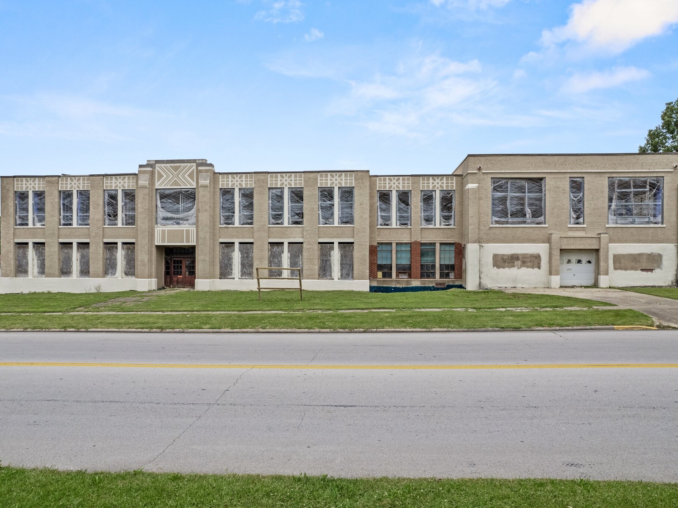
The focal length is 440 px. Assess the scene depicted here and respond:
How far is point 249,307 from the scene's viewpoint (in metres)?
18.1

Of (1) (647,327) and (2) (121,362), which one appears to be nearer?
(2) (121,362)

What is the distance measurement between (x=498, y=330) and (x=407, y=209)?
687 inches

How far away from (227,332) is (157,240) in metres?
18.7

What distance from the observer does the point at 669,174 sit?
26.9 m

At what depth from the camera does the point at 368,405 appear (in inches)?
242

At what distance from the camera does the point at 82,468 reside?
437 centimetres

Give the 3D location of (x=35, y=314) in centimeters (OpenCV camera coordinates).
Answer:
(-1183, 235, 1712)

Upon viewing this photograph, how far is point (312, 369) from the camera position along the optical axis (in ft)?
26.8

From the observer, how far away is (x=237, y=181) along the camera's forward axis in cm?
2936

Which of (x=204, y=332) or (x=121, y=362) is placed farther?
(x=204, y=332)

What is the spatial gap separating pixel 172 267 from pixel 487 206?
2141 centimetres

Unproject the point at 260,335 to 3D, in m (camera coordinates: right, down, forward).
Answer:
(-2.25, 2.33, 12.67)

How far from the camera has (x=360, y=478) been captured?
4.08m

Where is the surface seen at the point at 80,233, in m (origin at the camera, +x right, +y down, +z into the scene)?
(-17.64, -1.42, 30.00)

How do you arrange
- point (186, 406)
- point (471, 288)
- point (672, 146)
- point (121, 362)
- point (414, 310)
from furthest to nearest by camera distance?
point (672, 146) → point (471, 288) → point (414, 310) → point (121, 362) → point (186, 406)

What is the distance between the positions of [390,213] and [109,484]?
2656 centimetres

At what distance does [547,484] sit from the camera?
3.83 meters

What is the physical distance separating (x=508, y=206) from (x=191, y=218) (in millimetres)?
20507

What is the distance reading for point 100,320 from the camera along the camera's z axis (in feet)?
48.5

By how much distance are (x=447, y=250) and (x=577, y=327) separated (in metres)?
16.6

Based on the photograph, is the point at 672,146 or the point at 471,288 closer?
the point at 471,288

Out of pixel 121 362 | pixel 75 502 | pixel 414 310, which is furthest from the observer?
pixel 414 310
